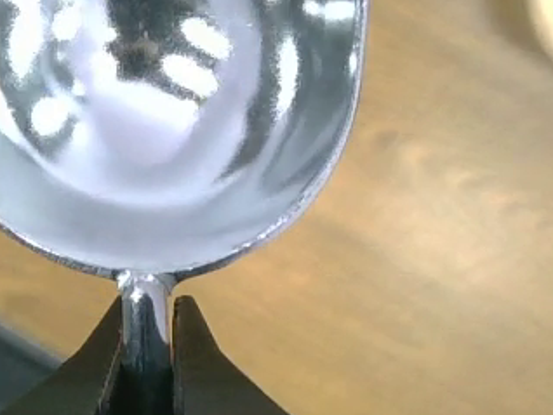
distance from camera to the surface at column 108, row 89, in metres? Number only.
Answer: 0.090
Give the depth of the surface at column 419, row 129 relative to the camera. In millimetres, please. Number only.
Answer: 291
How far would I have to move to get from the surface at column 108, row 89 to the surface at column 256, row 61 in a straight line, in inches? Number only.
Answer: 0.8
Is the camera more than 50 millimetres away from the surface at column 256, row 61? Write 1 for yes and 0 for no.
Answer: 1
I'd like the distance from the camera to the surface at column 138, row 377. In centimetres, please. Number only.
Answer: 9.9
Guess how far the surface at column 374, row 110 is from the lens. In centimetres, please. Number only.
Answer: 29.0
